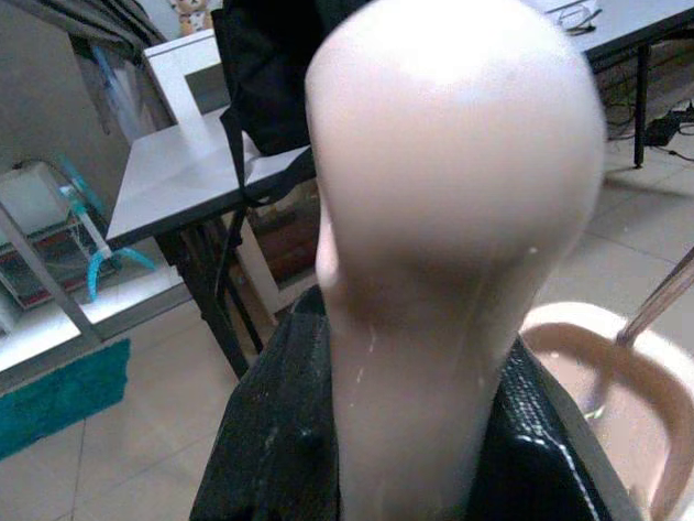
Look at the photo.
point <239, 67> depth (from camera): 21.2 in
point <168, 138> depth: 36.9 in
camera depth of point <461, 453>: 2.4 in
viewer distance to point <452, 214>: 2.6 in
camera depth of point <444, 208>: 2.6 in
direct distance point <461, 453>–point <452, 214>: 1.3 in
